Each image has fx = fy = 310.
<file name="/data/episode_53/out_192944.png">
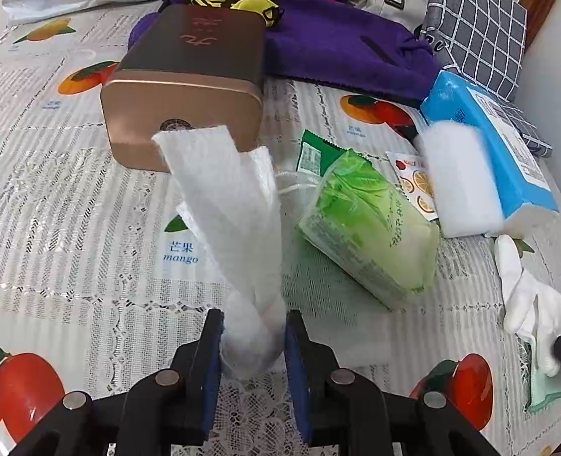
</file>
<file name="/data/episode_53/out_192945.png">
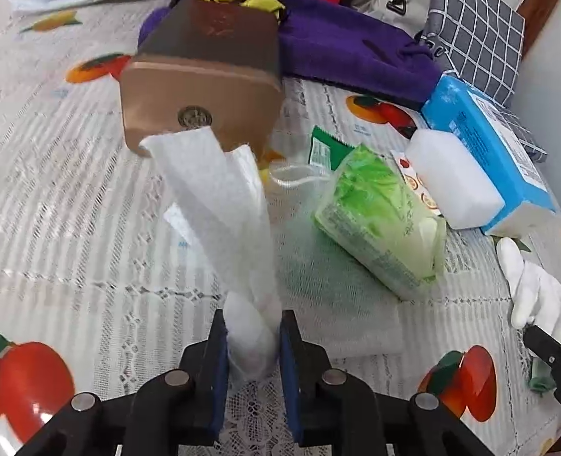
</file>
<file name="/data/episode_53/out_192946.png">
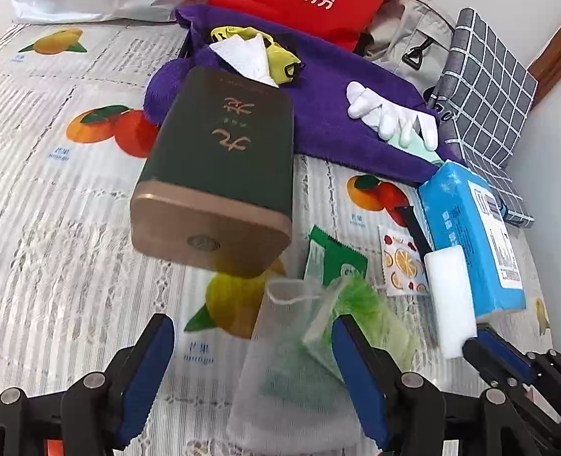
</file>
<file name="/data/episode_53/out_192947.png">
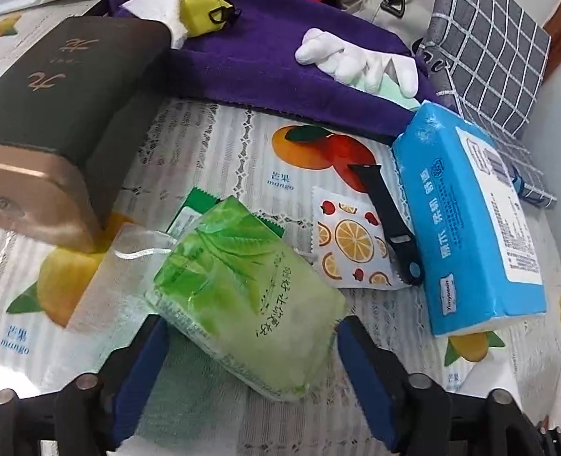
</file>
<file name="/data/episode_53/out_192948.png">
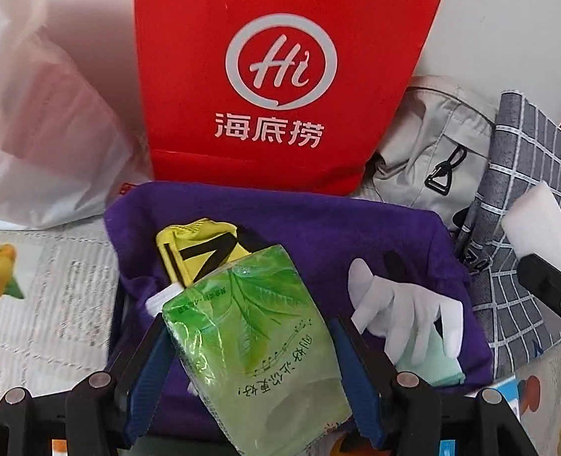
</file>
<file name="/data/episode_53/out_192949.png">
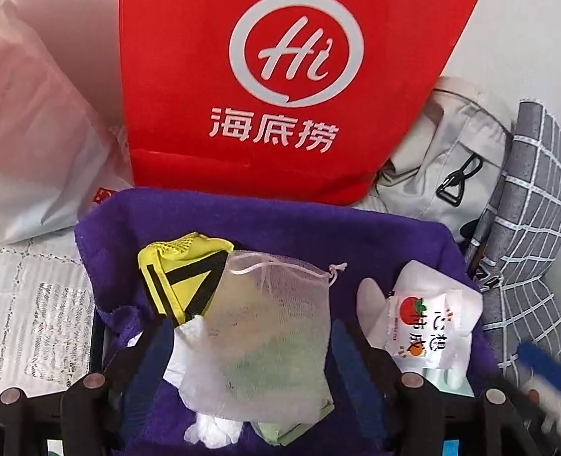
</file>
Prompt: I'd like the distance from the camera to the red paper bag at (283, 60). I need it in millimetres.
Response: Around 173mm.

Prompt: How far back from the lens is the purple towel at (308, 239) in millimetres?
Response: Somewhere near 270mm.

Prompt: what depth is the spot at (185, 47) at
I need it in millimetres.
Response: The depth is 158mm.

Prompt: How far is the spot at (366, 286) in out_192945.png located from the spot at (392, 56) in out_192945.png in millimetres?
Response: ~352mm

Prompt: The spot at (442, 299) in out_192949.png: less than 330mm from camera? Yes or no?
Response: Yes.

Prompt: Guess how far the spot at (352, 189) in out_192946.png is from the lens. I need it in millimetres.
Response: 275mm from the camera.

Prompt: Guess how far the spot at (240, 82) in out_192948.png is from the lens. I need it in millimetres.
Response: I'd estimate 220mm.

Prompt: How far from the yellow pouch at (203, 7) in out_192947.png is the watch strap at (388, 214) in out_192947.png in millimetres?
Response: Close to 228mm.

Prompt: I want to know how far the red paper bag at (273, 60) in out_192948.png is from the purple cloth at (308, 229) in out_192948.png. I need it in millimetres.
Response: I'd say 167mm.

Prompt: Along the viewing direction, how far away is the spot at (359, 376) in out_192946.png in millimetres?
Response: That's 85mm.

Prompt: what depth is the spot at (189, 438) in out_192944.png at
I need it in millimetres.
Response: Roughly 58mm.

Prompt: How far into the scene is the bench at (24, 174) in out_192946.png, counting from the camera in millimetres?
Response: Around 158mm.

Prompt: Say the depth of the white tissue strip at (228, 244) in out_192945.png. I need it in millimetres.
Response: That's 99mm.

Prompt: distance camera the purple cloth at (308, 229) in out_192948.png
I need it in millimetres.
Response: Looks like 309mm.

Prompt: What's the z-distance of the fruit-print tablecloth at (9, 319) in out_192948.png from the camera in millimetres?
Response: Roughly 188mm.

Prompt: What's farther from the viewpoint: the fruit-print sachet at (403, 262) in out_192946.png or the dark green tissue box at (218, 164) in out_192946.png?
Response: The fruit-print sachet is further away.

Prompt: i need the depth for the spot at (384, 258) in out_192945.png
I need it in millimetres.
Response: It's 142mm away.

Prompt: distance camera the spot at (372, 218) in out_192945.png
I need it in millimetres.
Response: That's 139mm.

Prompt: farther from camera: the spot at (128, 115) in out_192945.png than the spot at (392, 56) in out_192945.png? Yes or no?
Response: No.

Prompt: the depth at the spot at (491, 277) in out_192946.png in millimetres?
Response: I'd say 218mm.

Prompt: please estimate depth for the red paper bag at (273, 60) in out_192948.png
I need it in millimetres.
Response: About 206mm from the camera.

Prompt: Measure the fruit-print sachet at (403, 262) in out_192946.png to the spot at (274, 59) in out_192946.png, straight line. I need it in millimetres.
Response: Around 230mm.

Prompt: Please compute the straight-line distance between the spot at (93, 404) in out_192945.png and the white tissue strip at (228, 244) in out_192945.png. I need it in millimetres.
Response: I'd say 64mm.

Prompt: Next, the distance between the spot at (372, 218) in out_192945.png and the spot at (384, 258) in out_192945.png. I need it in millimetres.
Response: 21mm

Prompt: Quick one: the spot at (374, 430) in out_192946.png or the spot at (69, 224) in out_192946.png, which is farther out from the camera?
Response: The spot at (69, 224) in out_192946.png sits farther back.

